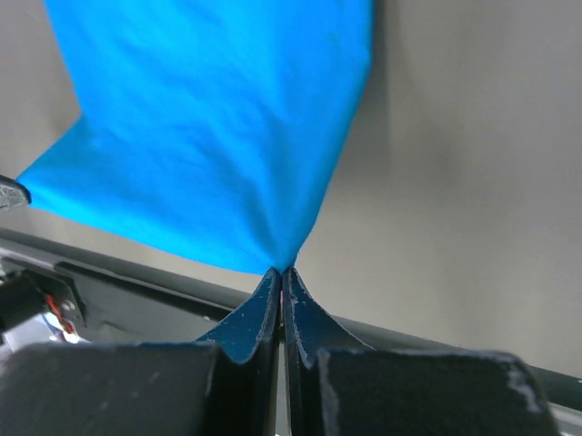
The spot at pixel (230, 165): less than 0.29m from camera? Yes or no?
yes

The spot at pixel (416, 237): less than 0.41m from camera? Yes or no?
yes

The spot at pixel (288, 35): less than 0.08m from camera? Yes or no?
no

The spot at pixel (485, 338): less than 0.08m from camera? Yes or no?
no

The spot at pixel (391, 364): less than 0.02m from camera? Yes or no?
no

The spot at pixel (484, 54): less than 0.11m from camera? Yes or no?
no

